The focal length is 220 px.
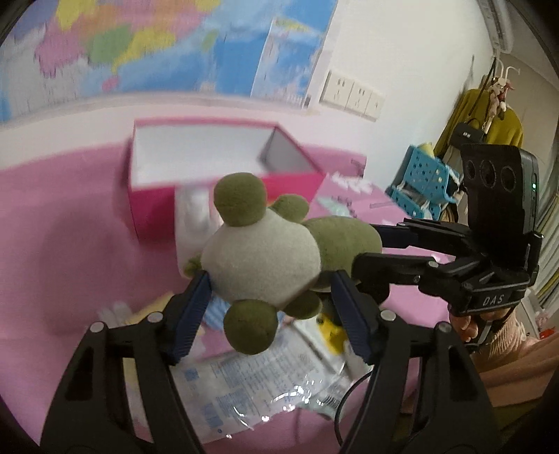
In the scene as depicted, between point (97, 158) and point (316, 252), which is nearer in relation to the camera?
point (316, 252)

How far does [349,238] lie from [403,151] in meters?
0.878

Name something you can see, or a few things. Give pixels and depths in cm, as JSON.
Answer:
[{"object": "plush frog", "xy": [262, 258], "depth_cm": 10.7}, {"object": "blue basket", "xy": [423, 178], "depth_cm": 74.3}, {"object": "open pink box", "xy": [154, 205], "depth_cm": 21.9}]

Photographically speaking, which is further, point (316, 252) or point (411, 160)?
point (411, 160)

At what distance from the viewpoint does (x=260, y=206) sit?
112 mm

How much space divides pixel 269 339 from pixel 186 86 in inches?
15.64

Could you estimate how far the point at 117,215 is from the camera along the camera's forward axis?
269 mm

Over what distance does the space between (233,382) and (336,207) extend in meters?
0.373

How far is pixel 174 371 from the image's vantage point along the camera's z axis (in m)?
0.154

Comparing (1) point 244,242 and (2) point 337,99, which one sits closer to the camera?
(1) point 244,242

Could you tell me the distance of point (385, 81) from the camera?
1.543ft

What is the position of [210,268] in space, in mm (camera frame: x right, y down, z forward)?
(-33, 27, 113)

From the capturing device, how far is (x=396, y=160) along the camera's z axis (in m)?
0.781

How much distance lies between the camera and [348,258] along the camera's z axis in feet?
0.388

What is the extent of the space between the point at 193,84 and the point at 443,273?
1.400 ft

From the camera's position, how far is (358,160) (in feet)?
2.084

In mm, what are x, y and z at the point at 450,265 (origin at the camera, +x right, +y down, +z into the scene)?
(108, 28, 93)

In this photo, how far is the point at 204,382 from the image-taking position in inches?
5.78
